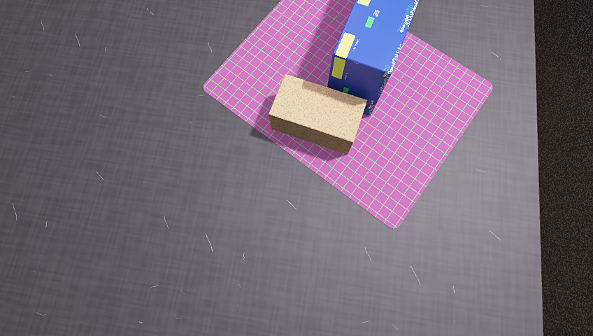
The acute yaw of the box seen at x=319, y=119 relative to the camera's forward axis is 68 degrees.
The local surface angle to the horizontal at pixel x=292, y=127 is 90 degrees.
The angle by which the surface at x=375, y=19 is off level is 0 degrees.
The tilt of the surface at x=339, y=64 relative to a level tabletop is 90 degrees.
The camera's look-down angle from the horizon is 75 degrees.
